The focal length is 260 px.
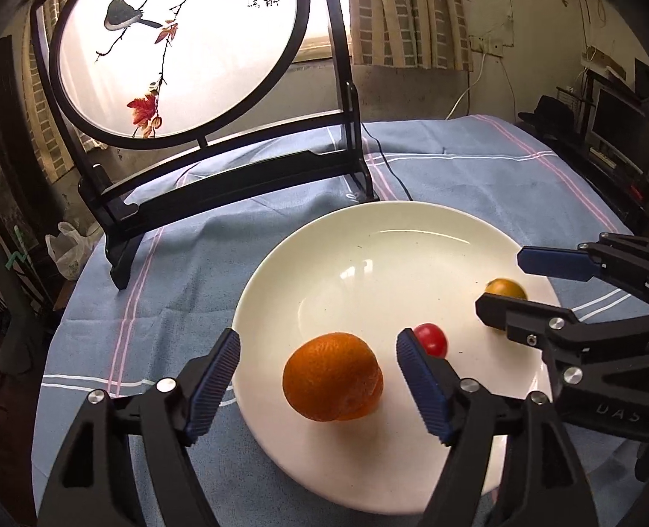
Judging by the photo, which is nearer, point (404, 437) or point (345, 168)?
point (404, 437)

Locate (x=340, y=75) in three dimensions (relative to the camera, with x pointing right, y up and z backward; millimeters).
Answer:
(18, 198, -225)

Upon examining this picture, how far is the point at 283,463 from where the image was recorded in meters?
0.111

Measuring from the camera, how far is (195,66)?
7.38 inches

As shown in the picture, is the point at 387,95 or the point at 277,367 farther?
the point at 387,95

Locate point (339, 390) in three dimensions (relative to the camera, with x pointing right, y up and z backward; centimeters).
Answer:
(0.7, -5.3, -10.1)

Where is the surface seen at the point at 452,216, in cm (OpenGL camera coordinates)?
(12.4, 4.6, -23.1)

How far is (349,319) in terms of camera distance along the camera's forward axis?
201 mm

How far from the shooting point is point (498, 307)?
104 millimetres

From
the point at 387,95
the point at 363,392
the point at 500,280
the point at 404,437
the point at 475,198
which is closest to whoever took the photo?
the point at 363,392

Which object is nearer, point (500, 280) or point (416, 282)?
point (500, 280)

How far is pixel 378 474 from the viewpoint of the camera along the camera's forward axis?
0.116m

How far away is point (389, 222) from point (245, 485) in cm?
25.4

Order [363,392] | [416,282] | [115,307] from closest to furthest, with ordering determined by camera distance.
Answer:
[363,392], [416,282], [115,307]

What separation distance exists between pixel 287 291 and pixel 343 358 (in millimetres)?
117

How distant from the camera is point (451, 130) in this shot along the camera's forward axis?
1.438 ft

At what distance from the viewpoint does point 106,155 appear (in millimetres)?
772

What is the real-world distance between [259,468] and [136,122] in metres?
0.342

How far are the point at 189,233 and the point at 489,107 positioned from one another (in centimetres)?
120.1

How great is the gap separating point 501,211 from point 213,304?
34.7cm

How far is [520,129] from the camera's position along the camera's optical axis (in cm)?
42.0

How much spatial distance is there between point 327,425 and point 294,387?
69 millimetres

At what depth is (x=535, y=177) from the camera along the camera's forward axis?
0.308 m
